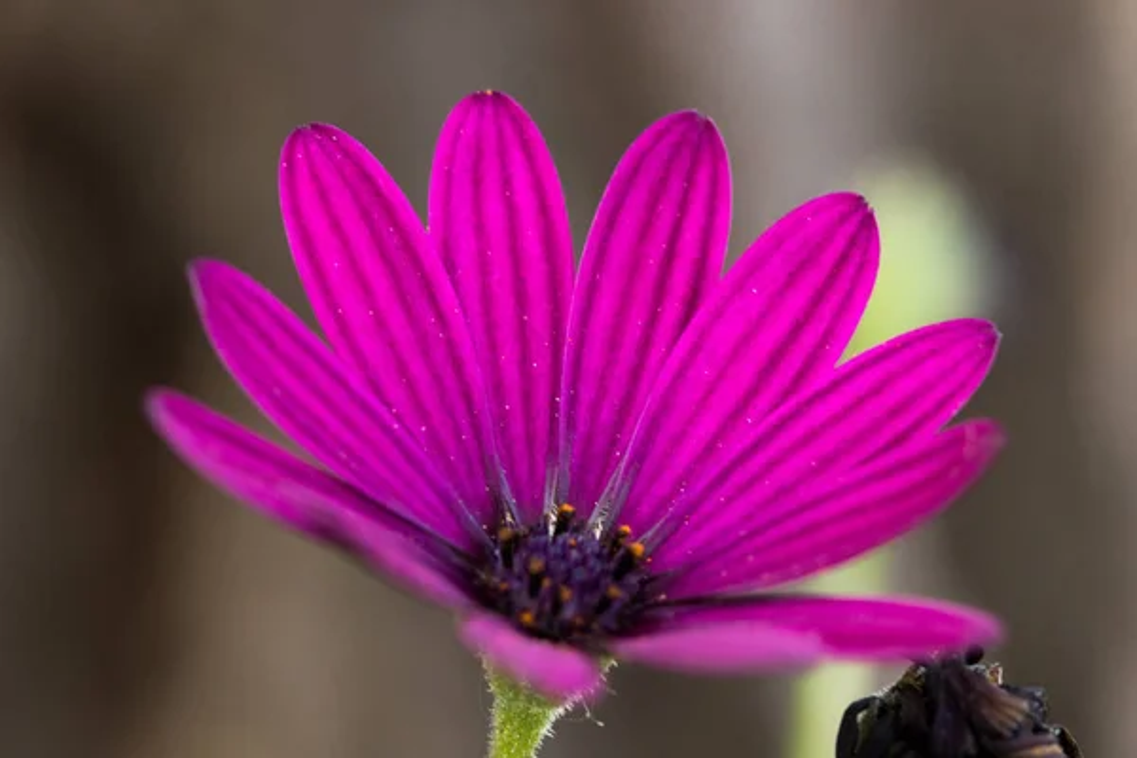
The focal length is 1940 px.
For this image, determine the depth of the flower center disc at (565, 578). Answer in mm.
I'd estimate 136 mm.

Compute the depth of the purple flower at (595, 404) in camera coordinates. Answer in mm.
About 141 mm from the camera.

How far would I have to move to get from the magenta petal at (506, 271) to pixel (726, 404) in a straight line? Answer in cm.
roughly 1.8 cm

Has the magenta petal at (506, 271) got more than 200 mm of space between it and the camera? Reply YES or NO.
NO.

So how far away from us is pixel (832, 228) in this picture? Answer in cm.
13.1 cm or so.

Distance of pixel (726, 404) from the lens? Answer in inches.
Its depth is about 5.3 in.

